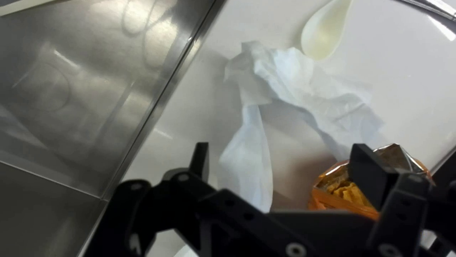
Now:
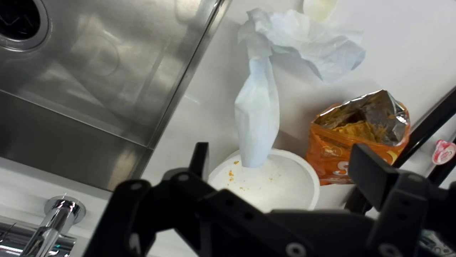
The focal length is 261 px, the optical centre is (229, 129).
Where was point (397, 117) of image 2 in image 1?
hidden
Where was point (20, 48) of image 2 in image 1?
out of view
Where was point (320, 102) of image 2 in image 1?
[317, 153]
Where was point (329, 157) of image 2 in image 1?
hidden
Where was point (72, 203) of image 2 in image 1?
out of view
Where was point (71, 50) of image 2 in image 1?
[8, 80]
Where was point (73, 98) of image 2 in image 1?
[8, 139]
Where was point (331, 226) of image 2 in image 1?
on the gripper
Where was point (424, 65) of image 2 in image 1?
[432, 113]
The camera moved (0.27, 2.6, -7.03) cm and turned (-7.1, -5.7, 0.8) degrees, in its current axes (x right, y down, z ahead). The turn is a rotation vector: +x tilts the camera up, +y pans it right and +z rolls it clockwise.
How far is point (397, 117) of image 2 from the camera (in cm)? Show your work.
Same point in image 1: hidden, so can't triangulate
Depth ≈ 28.6 cm
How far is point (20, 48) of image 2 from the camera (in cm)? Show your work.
Same point in image 1: out of view, so can't triangulate
Depth ≈ 44.4 cm
